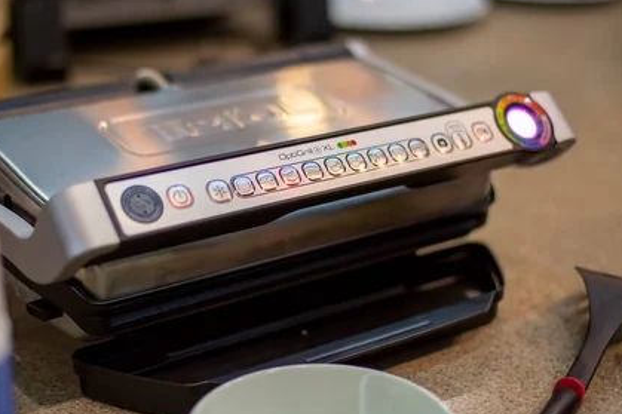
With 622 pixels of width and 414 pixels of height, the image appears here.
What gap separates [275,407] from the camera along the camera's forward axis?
1.98 feet

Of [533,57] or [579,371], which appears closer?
[579,371]

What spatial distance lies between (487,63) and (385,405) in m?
0.81

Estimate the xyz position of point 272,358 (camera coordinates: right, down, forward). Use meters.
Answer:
(-0.02, 0.10, 0.68)

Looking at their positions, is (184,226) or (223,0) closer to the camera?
(184,226)

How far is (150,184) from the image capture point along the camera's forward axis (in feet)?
1.94

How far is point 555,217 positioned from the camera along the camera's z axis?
0.95 m

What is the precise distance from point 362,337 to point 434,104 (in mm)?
186

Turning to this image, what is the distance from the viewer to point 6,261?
652 millimetres

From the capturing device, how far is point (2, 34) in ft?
3.73

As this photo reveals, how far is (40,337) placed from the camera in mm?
735

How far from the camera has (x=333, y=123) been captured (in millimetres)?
739

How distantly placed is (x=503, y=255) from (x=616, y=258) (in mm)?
92

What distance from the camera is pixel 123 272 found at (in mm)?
610

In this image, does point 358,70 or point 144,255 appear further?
point 358,70

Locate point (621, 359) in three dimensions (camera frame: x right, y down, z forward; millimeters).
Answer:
(213, 105, 730)

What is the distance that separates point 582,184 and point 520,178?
0.06 metres

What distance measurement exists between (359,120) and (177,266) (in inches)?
7.4

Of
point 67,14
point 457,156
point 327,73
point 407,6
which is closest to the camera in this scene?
point 457,156

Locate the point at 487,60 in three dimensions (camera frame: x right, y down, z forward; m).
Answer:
(0.23, -0.19, 1.35)

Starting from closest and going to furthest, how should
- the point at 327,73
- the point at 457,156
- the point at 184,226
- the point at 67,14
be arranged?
the point at 184,226 → the point at 457,156 → the point at 327,73 → the point at 67,14

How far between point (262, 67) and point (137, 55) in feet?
1.49

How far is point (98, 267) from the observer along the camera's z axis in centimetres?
60
